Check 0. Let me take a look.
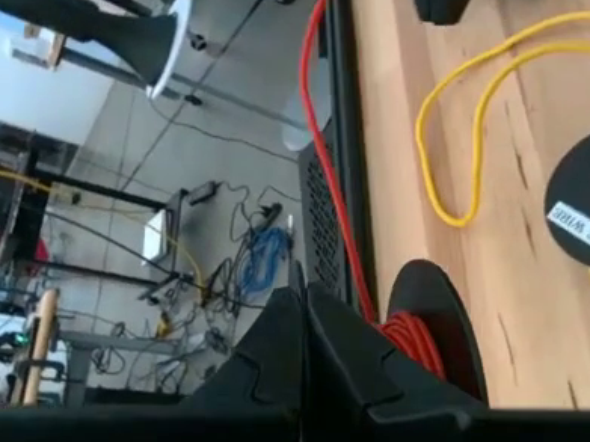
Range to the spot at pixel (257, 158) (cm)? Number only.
232
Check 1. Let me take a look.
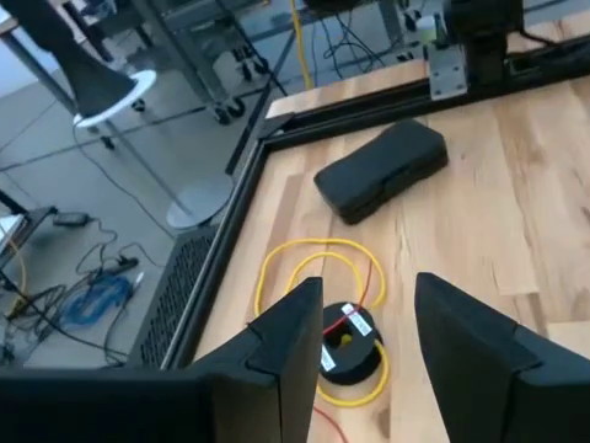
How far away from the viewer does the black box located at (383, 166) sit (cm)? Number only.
48
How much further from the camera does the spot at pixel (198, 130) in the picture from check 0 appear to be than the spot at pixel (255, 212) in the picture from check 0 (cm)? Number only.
95
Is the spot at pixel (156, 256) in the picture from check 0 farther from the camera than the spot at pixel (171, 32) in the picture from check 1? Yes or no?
yes
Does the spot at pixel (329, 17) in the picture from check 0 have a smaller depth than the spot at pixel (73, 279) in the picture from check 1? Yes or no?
yes
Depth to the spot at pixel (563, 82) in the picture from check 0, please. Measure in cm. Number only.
29
